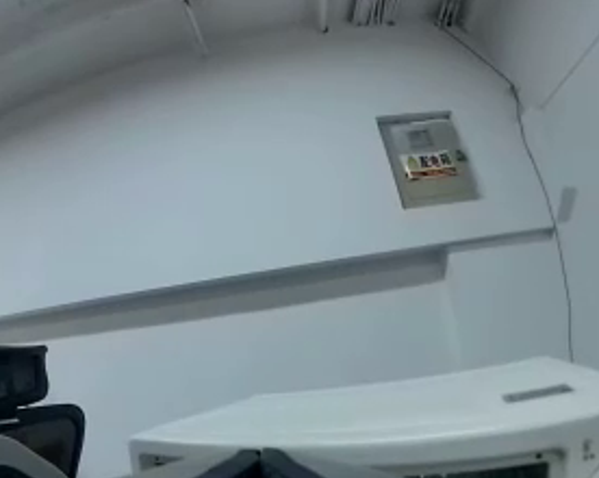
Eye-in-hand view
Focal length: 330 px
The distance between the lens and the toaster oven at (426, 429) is 18 centimetres.
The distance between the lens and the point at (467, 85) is 190 centimetres.
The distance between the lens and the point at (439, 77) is 192 centimetres.
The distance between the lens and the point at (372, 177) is 168 centimetres.
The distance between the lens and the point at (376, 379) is 146 centimetres.
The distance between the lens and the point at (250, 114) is 182 centimetres.
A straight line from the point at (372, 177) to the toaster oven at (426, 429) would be 159 centimetres long.
